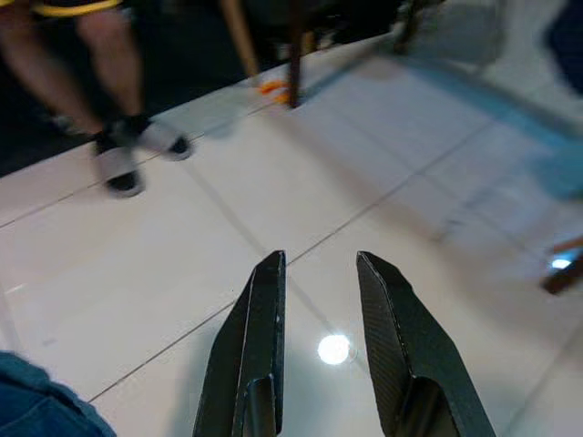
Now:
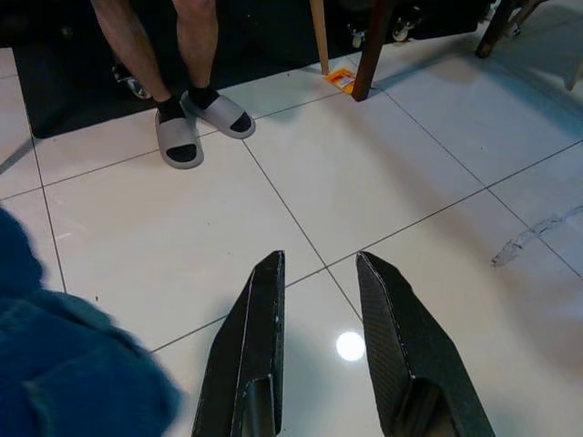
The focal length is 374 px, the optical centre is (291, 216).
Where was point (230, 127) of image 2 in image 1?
[169, 150]
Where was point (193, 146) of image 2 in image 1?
[133, 173]
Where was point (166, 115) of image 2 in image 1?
[102, 146]
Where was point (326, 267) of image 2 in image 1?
hidden
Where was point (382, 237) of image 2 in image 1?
[330, 234]
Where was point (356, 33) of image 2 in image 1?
[279, 46]
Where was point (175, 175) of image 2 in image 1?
[119, 205]
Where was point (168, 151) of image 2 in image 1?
[108, 182]
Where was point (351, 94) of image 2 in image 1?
[285, 103]
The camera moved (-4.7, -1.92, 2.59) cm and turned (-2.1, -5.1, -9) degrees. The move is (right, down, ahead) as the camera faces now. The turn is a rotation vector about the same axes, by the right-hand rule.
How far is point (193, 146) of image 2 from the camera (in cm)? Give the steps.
Same point in image 1: (133, 173)
Lens distortion: small
Corrected for the turn = (133, 173) rotated by (2.1, 5.1, 9) degrees = (179, 140)
Disparity in x = 179 − 193 = -14 px
Pixels from centre = 179 − 291 = -112 px
Depth = (focal length × move right − pixels from centre × move ahead) ÷ disparity = (374 × (-4.7) − (-112) × 2.59) ÷ (-14) = (-1757.8 − (-290.08)) ÷ (-14) = -1467.72 ÷ (-14) = 104.8 cm
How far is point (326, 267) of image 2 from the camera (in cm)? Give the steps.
Same point in image 1: hidden, so can't triangulate
Estimated depth ≈ 90.9 cm
